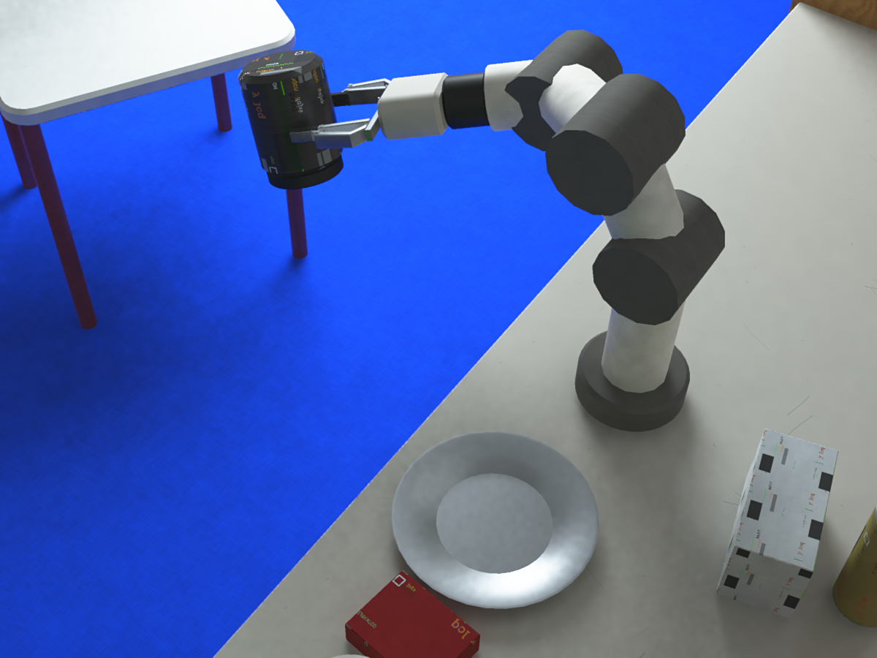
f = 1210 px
Between pixel (623, 46) and the box at (778, 523), the one that comes first in depth is the box at (778, 523).
The camera sees the plate at (495, 520) at a depth of 1.08 m.
The straight-line distance between the plate at (495, 520) and pixel (525, 487) is 0.05 m.
From the viewpoint of this photo, the jar at (286, 107) is 1.17 m away.
Of pixel (206, 531) and pixel (479, 63), the shallower in depth is pixel (206, 531).
Pixel (366, 197) lies at roughly 2.24 m from the camera.
The estimated depth of pixel (131, 249) from the camera is 2.14 m.
